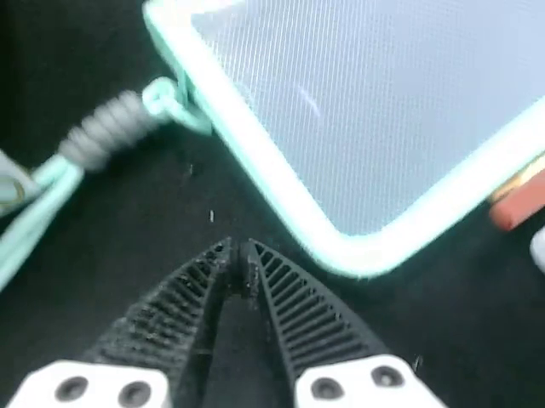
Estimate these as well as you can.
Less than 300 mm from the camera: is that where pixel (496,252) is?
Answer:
yes
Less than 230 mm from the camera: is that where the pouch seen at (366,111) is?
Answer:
yes
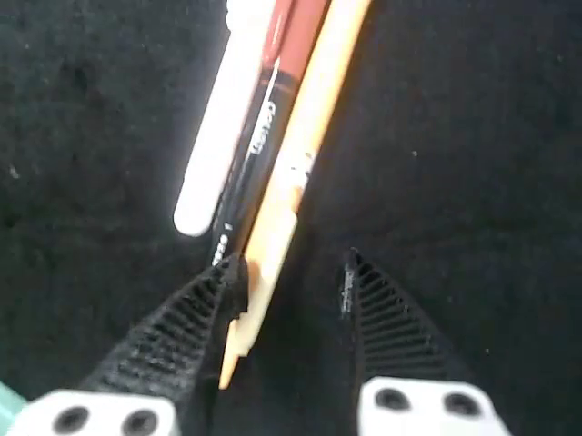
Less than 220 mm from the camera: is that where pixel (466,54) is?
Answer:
yes
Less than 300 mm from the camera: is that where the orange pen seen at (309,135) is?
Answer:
yes
